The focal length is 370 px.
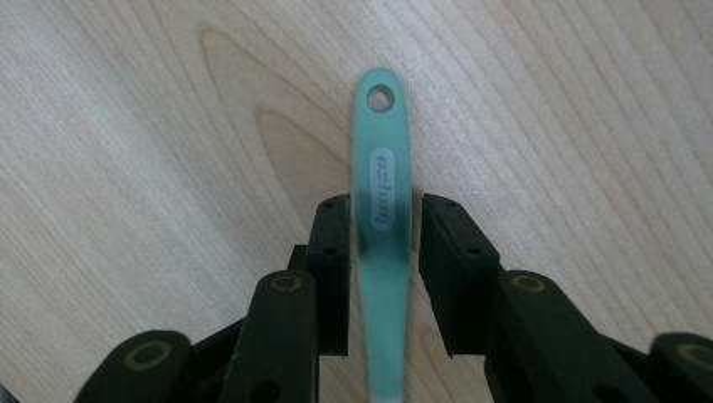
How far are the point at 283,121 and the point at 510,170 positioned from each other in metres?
0.07

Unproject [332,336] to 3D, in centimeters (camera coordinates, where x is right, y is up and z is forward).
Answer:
(-0.5, -2.8, 7.5)

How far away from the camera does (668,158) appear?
11.2 cm

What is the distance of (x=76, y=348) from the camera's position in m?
0.12

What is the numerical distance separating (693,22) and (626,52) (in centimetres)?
2.0

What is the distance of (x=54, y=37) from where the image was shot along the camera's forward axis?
0.11m

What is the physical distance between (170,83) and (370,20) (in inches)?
2.44

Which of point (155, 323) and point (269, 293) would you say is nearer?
point (269, 293)

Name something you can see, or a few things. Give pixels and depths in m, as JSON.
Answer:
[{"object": "mint-green utensil handle", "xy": [382, 151], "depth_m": 0.105}]

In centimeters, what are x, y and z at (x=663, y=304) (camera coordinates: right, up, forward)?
(10.2, -3.4, 12.0)

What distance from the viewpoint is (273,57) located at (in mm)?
107

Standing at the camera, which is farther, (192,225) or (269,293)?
(192,225)

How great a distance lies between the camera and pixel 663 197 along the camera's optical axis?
11.4 cm

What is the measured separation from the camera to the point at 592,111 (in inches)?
4.31

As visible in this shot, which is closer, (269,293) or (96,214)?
(269,293)

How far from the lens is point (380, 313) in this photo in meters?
0.10

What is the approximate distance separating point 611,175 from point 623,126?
0.59 inches

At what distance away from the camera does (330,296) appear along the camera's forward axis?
0.07 meters
